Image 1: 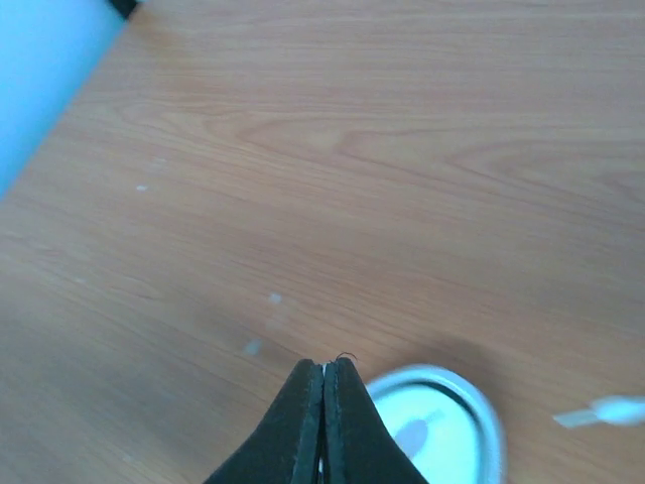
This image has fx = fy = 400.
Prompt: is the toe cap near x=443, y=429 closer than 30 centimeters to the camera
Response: Yep.

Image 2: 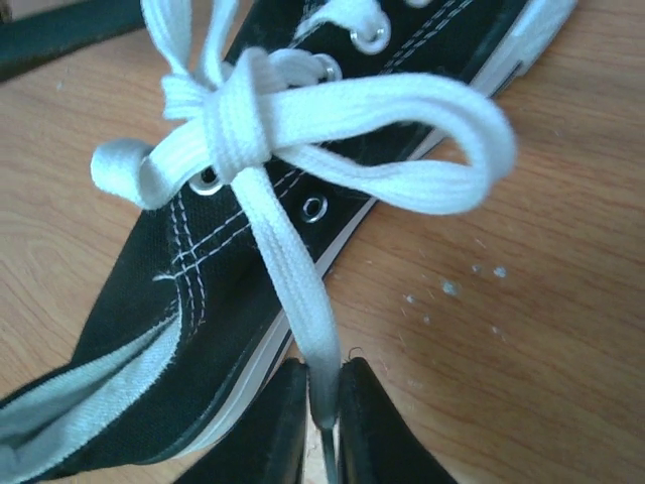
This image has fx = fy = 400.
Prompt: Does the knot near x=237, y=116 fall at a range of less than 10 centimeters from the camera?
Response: Yep.

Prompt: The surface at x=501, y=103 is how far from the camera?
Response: Approximately 12 centimeters.

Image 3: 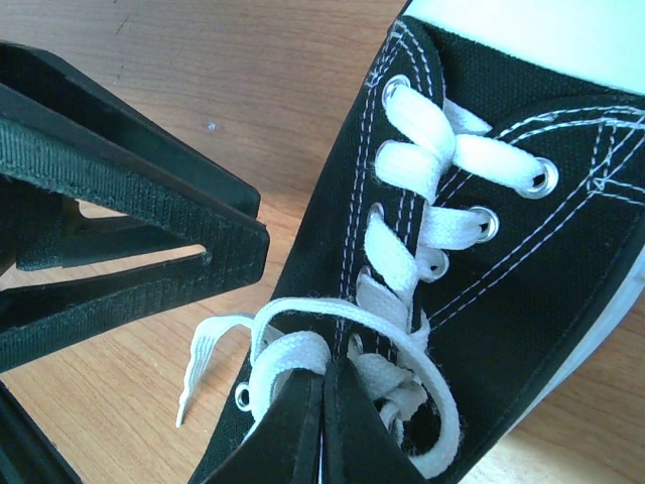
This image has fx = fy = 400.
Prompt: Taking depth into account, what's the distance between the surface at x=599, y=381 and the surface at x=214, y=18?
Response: Approximately 22 centimeters.

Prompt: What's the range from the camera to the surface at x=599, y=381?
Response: Approximately 11 centimeters.

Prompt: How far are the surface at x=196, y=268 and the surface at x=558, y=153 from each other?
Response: Approximately 9 centimeters.

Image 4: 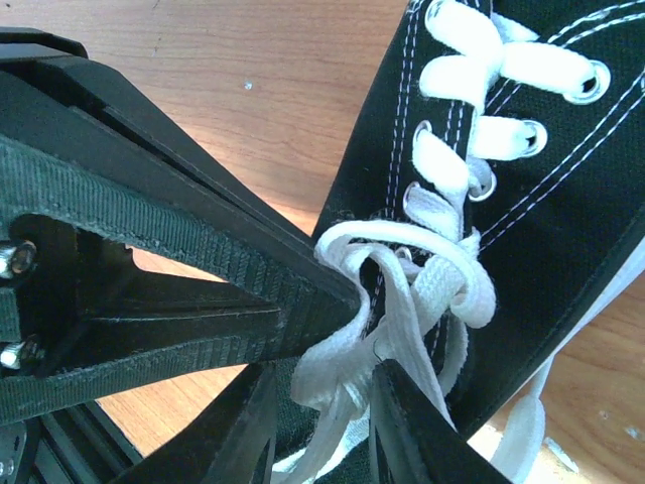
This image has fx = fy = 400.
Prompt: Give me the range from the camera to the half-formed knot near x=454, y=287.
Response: Approximately 9 centimeters.

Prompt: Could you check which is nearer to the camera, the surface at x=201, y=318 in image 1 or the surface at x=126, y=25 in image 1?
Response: The surface at x=201, y=318 in image 1.

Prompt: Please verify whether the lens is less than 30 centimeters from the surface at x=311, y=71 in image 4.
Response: Yep.

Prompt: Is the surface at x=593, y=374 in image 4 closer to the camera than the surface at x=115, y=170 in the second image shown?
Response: Nope.

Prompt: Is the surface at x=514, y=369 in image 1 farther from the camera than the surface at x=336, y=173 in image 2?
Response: Yep.

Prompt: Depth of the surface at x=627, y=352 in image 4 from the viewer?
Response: Approximately 11 centimeters.

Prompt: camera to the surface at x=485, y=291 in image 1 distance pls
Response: Approximately 24 centimeters.

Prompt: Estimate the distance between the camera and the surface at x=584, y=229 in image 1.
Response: Approximately 24 centimeters.

